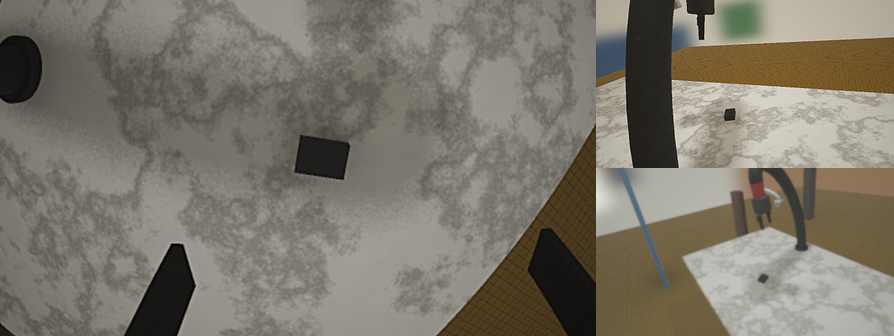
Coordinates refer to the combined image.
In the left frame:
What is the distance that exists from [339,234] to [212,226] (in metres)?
0.15

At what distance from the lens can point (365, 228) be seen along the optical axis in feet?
1.41

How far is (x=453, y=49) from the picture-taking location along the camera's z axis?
1.219ft

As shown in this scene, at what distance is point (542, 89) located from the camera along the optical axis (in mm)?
379

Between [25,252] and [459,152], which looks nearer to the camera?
[459,152]

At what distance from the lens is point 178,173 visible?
414mm

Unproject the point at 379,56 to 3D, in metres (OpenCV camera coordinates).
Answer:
(0.089, -0.121, 0.376)

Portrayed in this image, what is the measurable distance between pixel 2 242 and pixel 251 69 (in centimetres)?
49.4

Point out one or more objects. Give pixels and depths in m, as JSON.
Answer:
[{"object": "block", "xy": [321, 157], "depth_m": 0.385}]

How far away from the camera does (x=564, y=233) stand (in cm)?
113.5

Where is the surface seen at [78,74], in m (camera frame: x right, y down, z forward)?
(-0.273, -0.112, 0.384)

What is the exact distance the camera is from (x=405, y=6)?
1.184 feet

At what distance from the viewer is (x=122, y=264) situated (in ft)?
1.47

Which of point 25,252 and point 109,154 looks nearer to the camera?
point 109,154

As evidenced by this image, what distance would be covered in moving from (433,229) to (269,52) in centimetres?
28.8

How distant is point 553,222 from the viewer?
44.18 inches

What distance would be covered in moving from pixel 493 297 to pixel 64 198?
140.2cm
